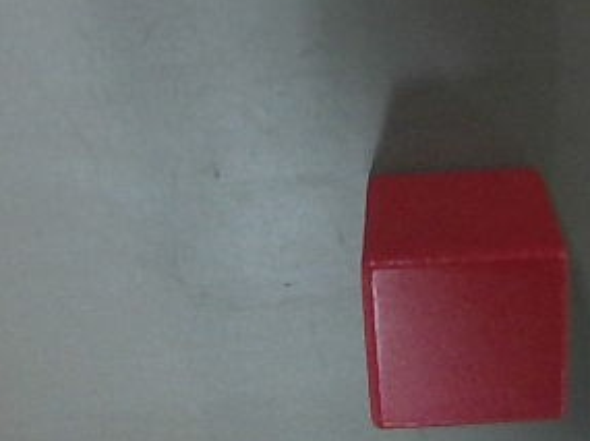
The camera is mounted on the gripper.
(1) I need the width of the red block. (in metres)
Solution: approximately 0.048 m
(2) Where along the depth axis is the red block, counting from the camera? (in metres)
Solution: approximately 0.221 m
(3) The red block — real length? (in metres)
Solution: approximately 0.067 m
